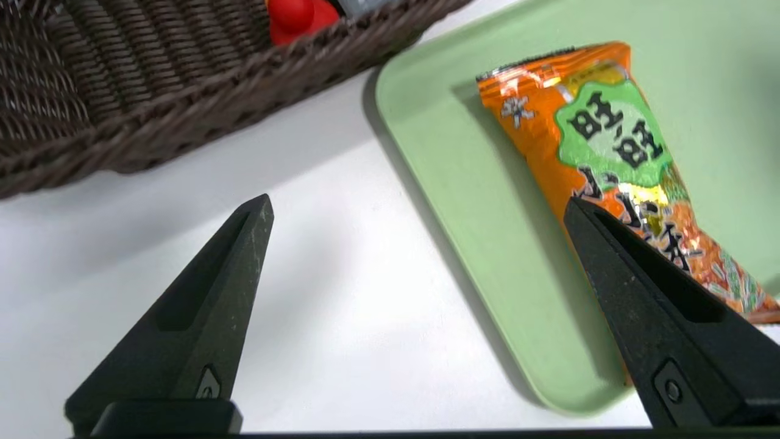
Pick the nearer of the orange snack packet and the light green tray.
The orange snack packet is nearer the lens.
